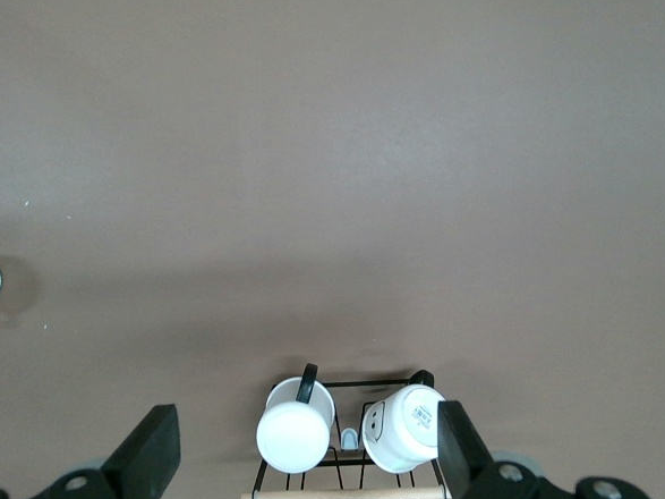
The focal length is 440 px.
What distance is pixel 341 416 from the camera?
2.194ft

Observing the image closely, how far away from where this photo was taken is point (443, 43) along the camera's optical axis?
23.28 inches

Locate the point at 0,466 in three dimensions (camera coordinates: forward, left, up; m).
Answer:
(0.695, 0.525, -0.344)

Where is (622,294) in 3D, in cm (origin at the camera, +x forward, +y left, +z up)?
(63.4, -42.7, -6.6)

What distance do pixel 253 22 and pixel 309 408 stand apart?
50.9cm

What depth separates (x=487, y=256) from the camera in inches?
24.86

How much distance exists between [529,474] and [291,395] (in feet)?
1.569

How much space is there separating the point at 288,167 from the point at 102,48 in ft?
0.991

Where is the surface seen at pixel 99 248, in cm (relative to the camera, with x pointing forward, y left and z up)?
(64.4, 34.2, 0.1)

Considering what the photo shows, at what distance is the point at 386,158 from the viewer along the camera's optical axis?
0.615 m

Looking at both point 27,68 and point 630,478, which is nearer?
point 27,68

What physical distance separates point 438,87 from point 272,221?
0.975 ft

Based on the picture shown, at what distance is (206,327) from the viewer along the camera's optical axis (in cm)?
65.6

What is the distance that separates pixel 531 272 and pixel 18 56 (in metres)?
0.785

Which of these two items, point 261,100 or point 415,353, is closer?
point 261,100

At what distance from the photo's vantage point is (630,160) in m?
0.607

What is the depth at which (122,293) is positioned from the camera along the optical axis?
652 millimetres

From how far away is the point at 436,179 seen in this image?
61.8cm

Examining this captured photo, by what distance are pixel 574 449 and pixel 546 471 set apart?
55mm

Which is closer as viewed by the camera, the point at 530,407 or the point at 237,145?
the point at 237,145

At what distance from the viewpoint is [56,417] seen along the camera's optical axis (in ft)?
2.239
